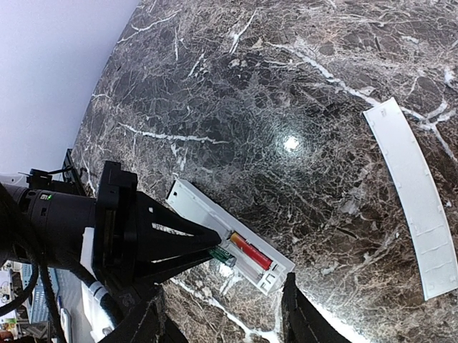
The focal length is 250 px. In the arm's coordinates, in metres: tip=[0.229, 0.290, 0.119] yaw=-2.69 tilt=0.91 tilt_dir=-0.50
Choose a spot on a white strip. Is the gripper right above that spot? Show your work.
White strip: pixel (411, 174)
Going straight down, the gripper lands at: (307, 264)
Offset right in the image ≈ 0.086 m
Offset up in the image ≈ 0.059 m
Image right, in the arm's axes = (cos(yaw), sin(yaw)) = (cos(-2.69), sin(-2.69)) = (-0.900, -0.436)
Image up, in the arm's axes = (-sin(yaw), cos(yaw)) = (0.436, -0.900)
Move = offset right × image right + offset up × image up = 0.086 × (-0.900, -0.436) + 0.059 × (0.436, -0.900) = (-0.052, -0.091) m
Goal = tip + move = (0.229, 0.290) + (-0.052, -0.091) = (0.177, 0.199) m
Length of the move = √((-0.052)² + (-0.091)²) = 0.105 m
Lined up (within 0.02 m)? 0.105 ≥ 0.02, so no
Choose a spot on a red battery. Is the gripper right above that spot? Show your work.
Red battery: pixel (237, 239)
Going straight down, the gripper lands at: (307, 264)
Offset right in the image ≈ -0.053 m
Offset up in the image ≈ 0.022 m
Image right, in the arm's axes = (cos(yaw), sin(yaw)) = (cos(-2.69), sin(-2.69)) = (-0.900, -0.436)
Image up, in the arm's axes = (-sin(yaw), cos(yaw)) = (0.436, -0.900)
Move = offset right × image right + offset up × image up = -0.053 × (-0.900, -0.436) + 0.022 × (0.436, -0.900) = (0.057, 0.003) m
Goal = tip + move = (0.229, 0.290) + (0.057, 0.003) = (0.286, 0.293) m
Length of the move = √(0.057² + 0.003²) = 0.057 m
Lined up (within 0.02 m)? 0.057 ≥ 0.02, so no
